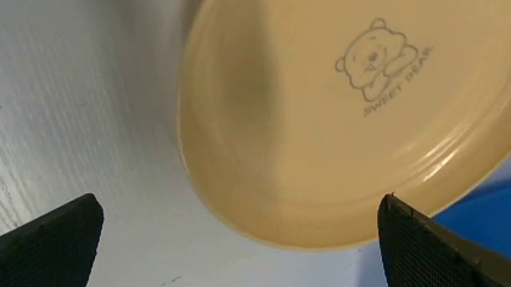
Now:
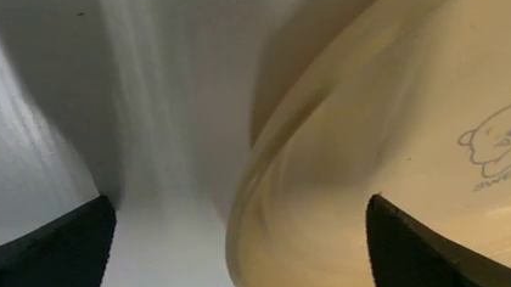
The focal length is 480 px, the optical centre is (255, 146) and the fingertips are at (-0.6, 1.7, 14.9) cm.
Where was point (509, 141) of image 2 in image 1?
[373, 66]
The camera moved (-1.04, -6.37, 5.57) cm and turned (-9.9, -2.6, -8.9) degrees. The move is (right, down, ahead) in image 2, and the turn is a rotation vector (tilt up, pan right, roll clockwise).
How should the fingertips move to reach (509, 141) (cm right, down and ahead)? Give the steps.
Match in image 1: (373, 66)
Lens distortion: small
With the camera's turn undone = (373, 66) rotated by (9.9, 2.6, 8.9) degrees = (420, -1)
Parallax in y = -1 - 141 = -142 px
Pixels from centre = -1 - 146 = -147 px
Depth = (focal length * move down - pixels from centre * move ahead) / parallax = (480 * (-6.37) - (-147) * 5.57) / (-142) = (-3057.6 - (-818.79)) / (-142) = -2238.81 / (-142) = 15.8 cm
Right of the camera = (x - centre x) * depth / focal length = (509 - 255) * 15.8 / 480 = 8.4 cm
Down from the camera = (y - centre y) * depth / focal length = (141 - 146) * 15.8 / 480 = -0.2 cm
From the fingertips = (right, down, depth) - fingertips = (8.4, -0.2, 15.8) - (-0.6, 1.7, 14.9) = (9.0, -1.9, 0.9) cm
Between the fingers? no
